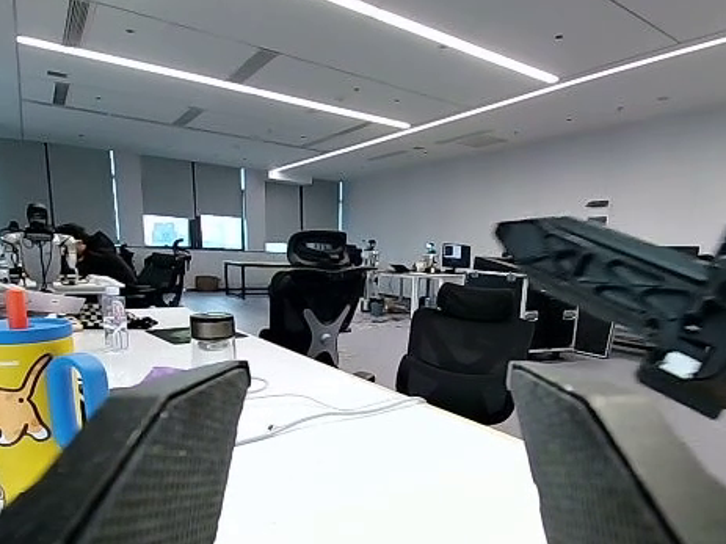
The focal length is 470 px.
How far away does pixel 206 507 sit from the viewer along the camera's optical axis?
7.6 cm

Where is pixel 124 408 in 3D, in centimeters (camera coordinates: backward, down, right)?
(-6.8, 2.0, -3.5)

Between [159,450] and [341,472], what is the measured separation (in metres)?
0.57

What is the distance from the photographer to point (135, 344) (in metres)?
1.32

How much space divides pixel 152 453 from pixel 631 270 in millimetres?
165

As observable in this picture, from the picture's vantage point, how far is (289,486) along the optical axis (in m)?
0.55

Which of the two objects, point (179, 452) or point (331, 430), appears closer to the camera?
point (179, 452)

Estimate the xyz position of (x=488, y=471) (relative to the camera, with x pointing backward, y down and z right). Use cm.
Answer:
(-59.2, 26.2, 16.6)

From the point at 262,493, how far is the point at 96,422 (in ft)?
1.73

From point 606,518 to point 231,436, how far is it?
0.07 metres

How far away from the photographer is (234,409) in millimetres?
91

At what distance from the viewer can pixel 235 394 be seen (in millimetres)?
92

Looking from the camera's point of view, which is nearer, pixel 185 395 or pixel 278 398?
pixel 185 395

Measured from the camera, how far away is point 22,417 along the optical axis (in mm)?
428

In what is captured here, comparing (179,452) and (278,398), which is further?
(278,398)

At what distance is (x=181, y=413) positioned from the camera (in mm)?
70

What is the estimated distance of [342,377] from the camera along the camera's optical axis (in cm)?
103.2

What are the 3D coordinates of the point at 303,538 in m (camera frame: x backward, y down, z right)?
(-0.443, 0.266, -0.060)

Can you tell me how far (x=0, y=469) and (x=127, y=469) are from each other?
0.51 meters

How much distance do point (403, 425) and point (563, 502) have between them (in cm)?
71.8

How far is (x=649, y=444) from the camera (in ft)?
0.19
